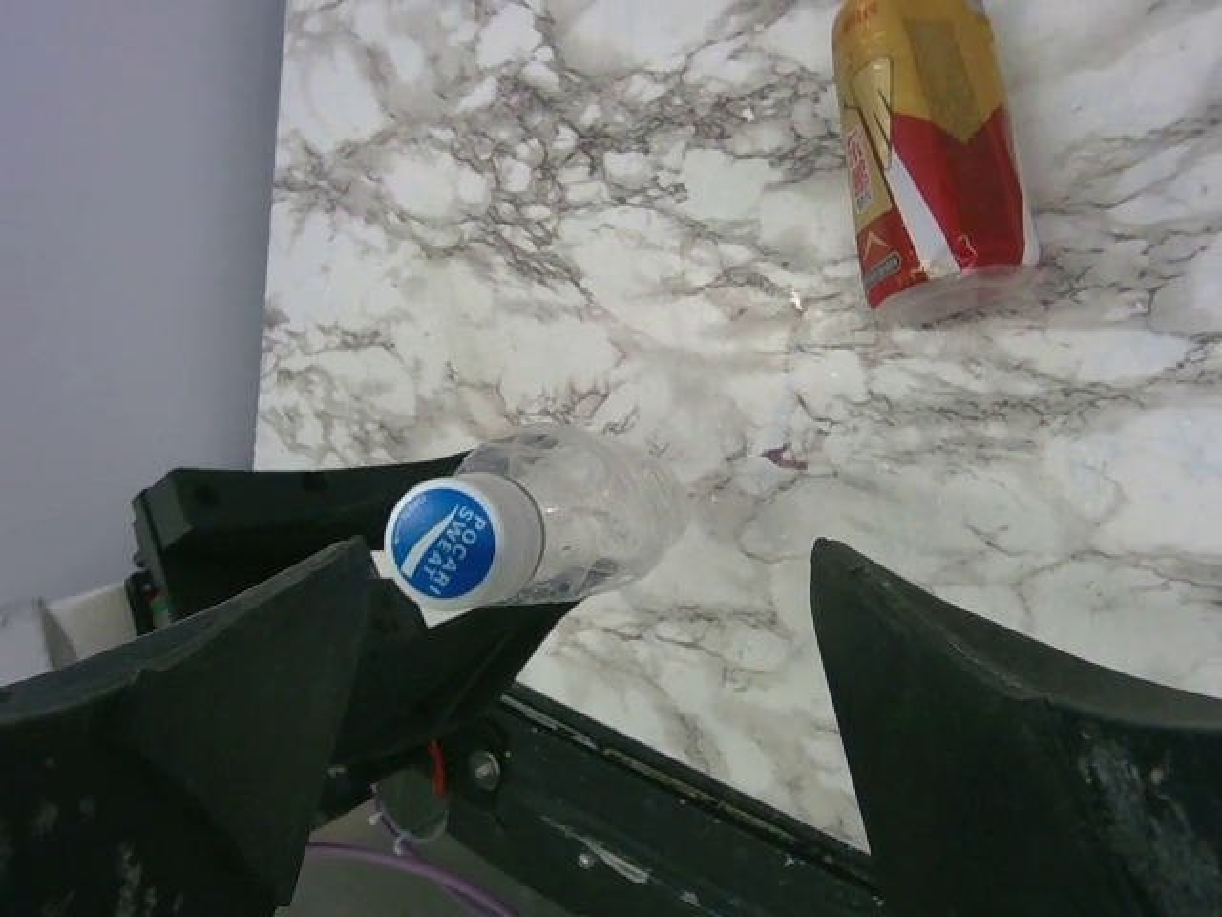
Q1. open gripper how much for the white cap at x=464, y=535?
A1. 1.4 in.

